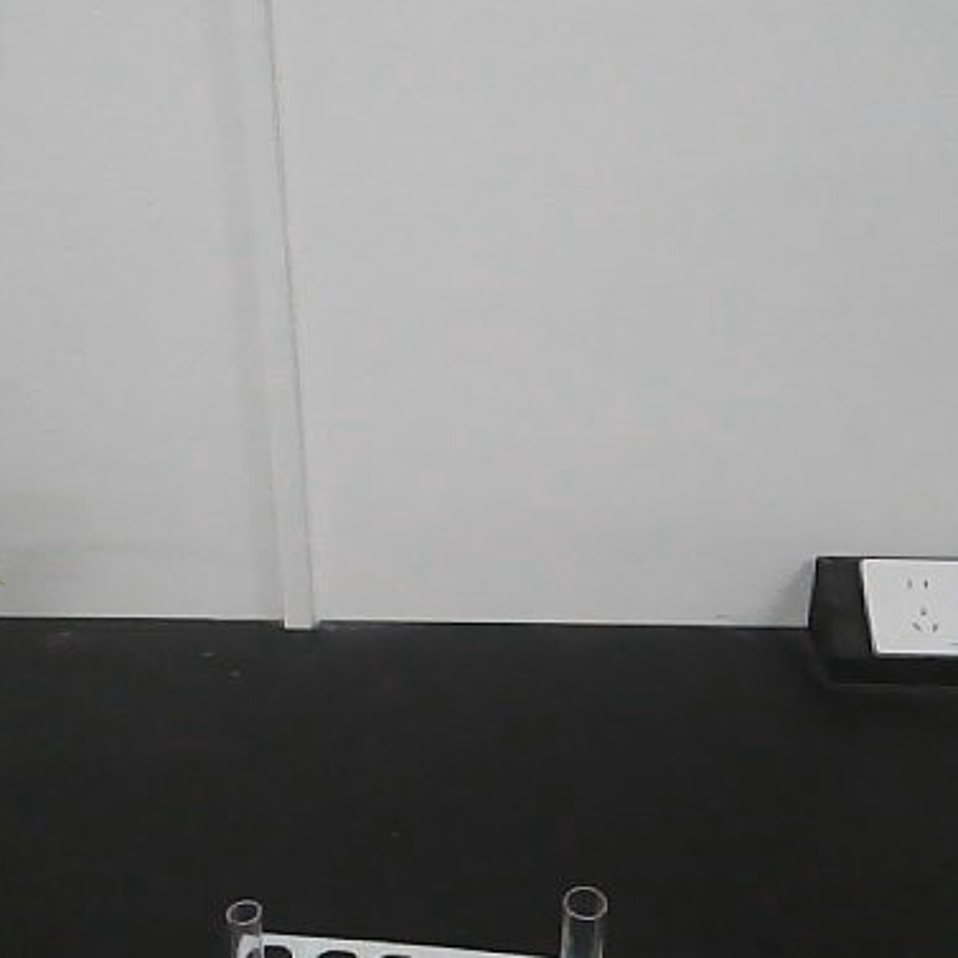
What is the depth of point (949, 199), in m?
0.922
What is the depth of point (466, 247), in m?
0.939
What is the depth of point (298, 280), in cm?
94.9
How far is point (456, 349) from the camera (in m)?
0.974
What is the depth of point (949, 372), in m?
0.972
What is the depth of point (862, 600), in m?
0.995
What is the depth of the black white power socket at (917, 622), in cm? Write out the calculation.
Edges: (917, 557), (917, 687)
Physical size: about 10.9 cm
Size in the image = 687 - 557 = 130 px
Focal length: about 1250 px
Distance = focal length * physical size / size in the image = 1250 * 10.9 / 130 = 104.8 cm
